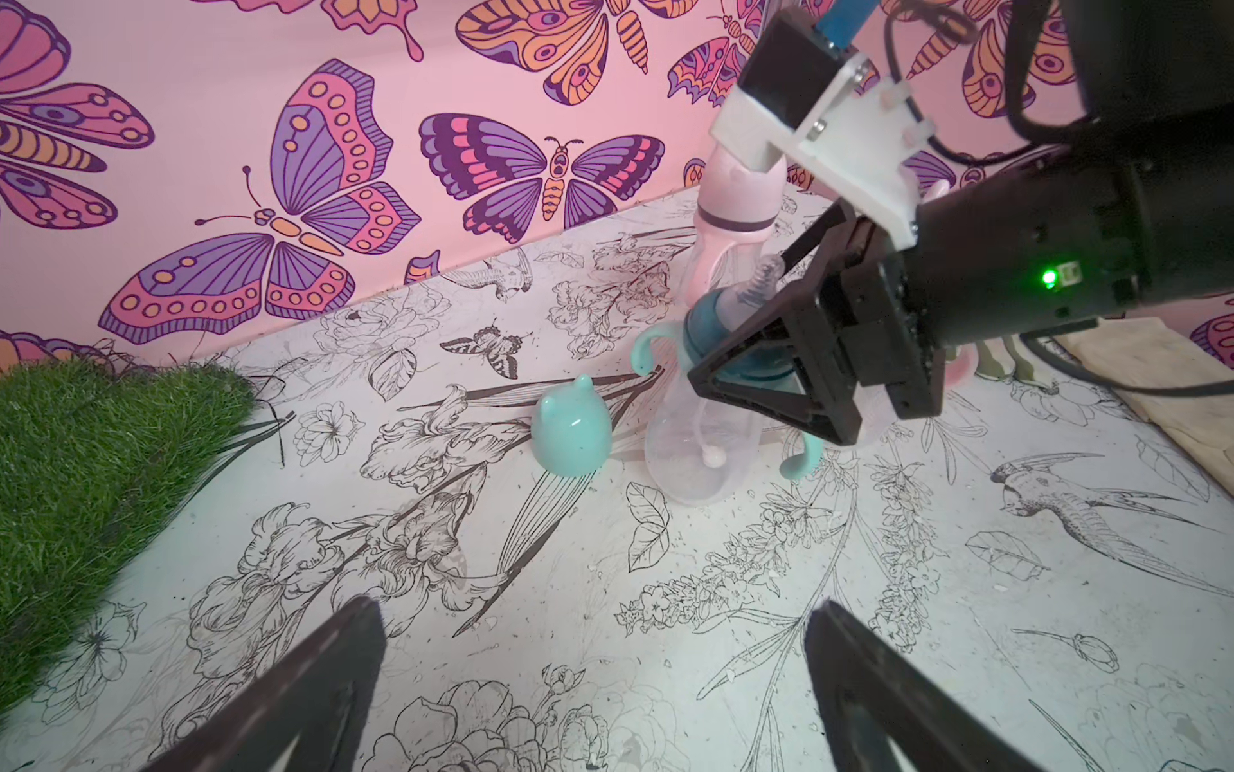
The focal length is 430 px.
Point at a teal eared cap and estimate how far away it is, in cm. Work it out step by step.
Location: (570, 433)
Edges: (551, 389), (590, 474)
Span in pixels = sqrt((590 - 551)^2 + (474 - 389)^2) = 94 px
True span ≈ 7.0 cm
Distance = focal length * true span / span in pixels = 430 * 7.0 / 94 = 32.0 cm
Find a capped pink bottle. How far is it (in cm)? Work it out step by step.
Location: (735, 199)
Edges: (694, 224), (766, 238)
Span in pixels = sqrt((766 - 694)^2 + (238 - 224)^2) = 73 px
True span ≈ 6.1 cm
Distance = focal length * true span / span in pixels = 430 * 6.1 / 73 = 35.9 cm
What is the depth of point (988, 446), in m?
0.37
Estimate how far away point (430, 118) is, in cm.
47.8
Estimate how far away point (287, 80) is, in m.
0.39
